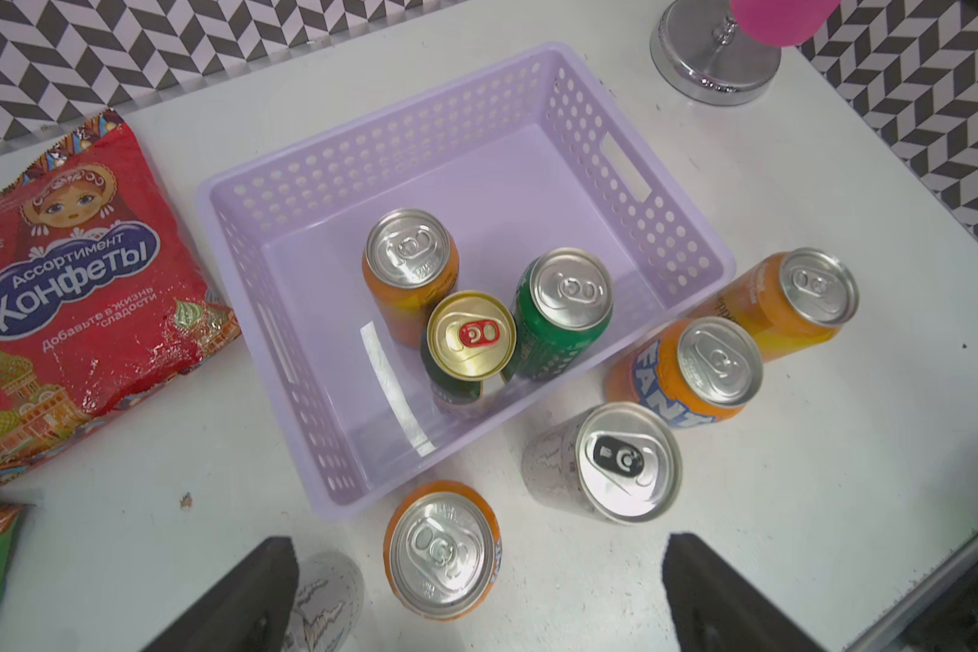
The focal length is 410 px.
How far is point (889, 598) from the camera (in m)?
0.318
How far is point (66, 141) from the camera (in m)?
0.370
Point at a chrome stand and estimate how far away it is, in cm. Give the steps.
Position in the image: (715, 56)
Edge pixels: (668, 5), (754, 99)
Span in the image = √((754 − 668)² + (99 − 5)²) = 127 px
Real span ≈ 15.1 cm
Distance = focal length × real span / span in the image = 410 × 15.1 / 127 = 48.7 cm
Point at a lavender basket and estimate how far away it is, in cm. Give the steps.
Position in the image: (379, 125)
Edge pixels: (256, 362), (635, 133)
Span in the image = √((635 − 256)² + (362 − 133)²) = 443 px
Real span ≈ 35.3 cm
Distance = focal length × real span / span in the image = 410 × 35.3 / 443 = 32.7 cm
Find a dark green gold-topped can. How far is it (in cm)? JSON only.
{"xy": [470, 333], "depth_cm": 25.7}
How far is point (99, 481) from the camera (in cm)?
31.5
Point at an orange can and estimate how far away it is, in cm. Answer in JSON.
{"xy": [410, 258], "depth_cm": 26.9}
